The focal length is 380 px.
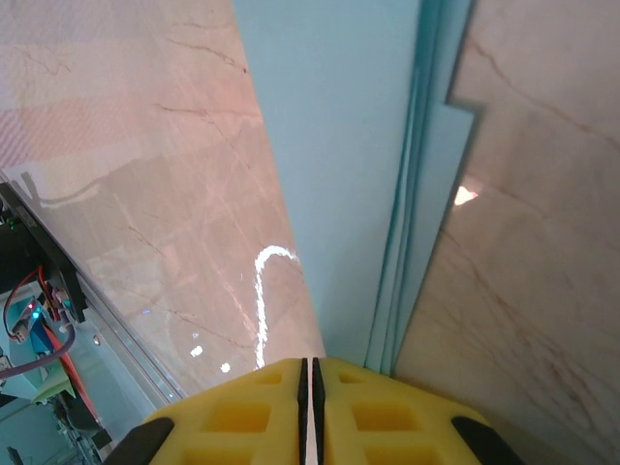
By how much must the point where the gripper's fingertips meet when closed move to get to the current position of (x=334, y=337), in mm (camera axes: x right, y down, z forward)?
(5, -11, -6)

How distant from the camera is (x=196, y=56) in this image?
3.47 inches

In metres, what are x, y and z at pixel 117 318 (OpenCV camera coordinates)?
(-0.131, 0.059, 0.264)

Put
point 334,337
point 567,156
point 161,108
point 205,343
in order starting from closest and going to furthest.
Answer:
point 567,156 → point 334,337 → point 161,108 → point 205,343

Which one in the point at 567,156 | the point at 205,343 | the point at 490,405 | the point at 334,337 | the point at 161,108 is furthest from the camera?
the point at 205,343

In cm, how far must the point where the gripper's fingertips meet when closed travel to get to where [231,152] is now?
5.8

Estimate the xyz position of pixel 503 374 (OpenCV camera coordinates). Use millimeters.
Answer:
(33, 23, 62)

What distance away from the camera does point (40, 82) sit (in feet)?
0.601

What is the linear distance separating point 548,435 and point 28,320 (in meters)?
0.461

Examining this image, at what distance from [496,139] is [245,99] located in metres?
0.052

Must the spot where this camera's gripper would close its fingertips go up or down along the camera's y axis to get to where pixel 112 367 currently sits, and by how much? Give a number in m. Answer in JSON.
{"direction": "down", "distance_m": 0.093}

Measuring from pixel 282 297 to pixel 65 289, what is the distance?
0.997 feet

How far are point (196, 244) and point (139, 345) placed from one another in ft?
0.509

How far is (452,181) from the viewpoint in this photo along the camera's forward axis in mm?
56

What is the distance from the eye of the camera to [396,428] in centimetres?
7.0

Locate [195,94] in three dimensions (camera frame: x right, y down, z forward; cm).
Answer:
(-2.7, -3.5, 9.4)

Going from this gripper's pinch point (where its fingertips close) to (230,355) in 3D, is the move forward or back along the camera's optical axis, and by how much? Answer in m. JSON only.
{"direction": "forward", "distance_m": 0.050}

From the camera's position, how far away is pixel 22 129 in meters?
0.252

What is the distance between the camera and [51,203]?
27.7cm

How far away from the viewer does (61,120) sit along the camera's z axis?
182 millimetres

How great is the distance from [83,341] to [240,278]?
41.6 cm

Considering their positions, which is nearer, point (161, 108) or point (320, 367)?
point (320, 367)

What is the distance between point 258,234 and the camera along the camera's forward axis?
0.322 ft

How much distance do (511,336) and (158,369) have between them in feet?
0.747

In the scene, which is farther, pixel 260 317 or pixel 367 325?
pixel 260 317

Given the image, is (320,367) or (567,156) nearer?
(567,156)

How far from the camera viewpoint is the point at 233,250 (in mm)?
110
